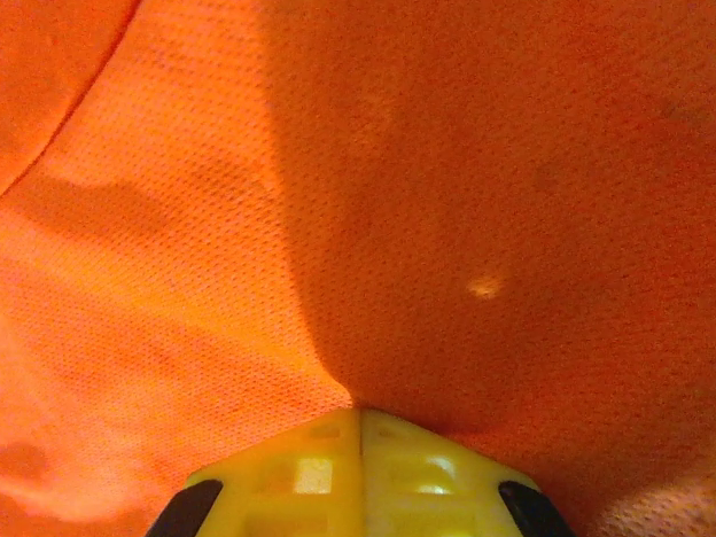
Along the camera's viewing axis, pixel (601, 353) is 72 mm out.
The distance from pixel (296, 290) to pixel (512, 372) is 41 mm.
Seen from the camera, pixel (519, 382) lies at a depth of 80 mm.
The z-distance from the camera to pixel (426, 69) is 66 mm.
